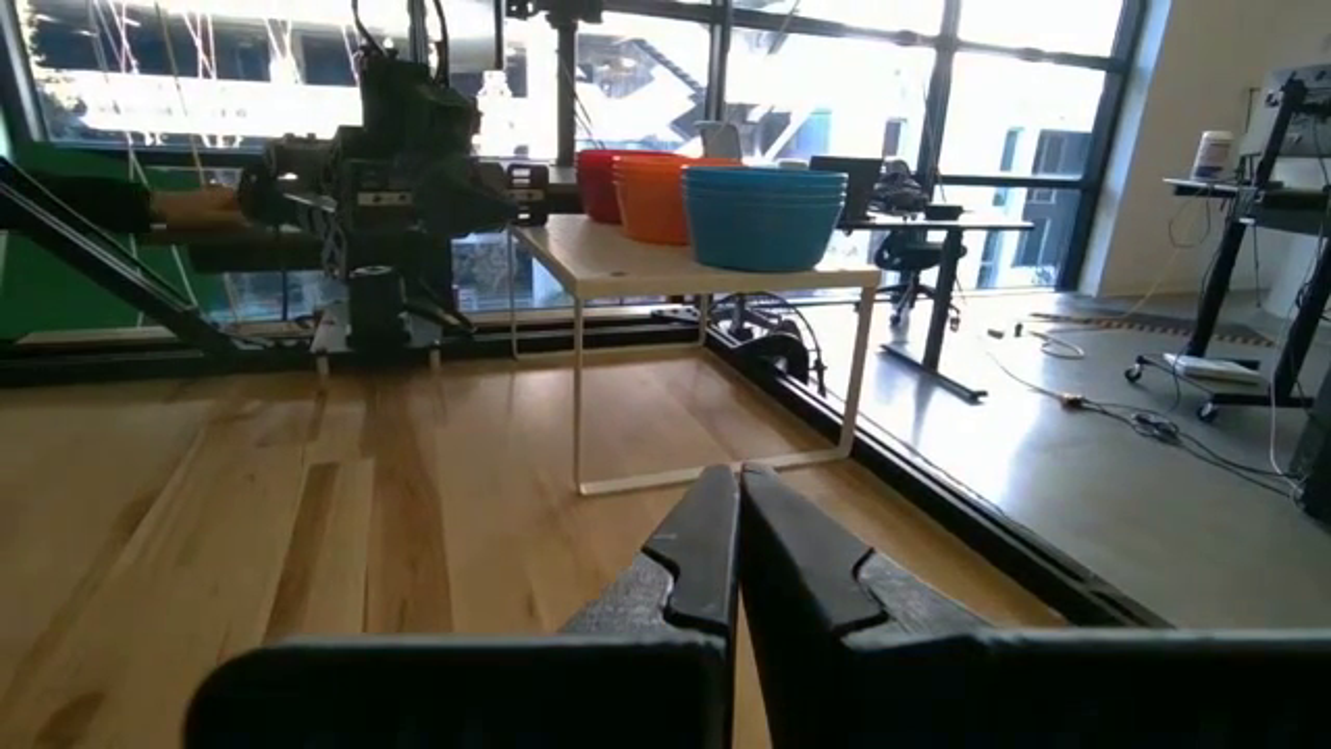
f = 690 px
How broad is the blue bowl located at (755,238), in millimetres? 45 millimetres
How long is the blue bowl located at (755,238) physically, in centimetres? 9.9 centimetres
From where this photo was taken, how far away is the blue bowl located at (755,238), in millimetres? 471 millimetres
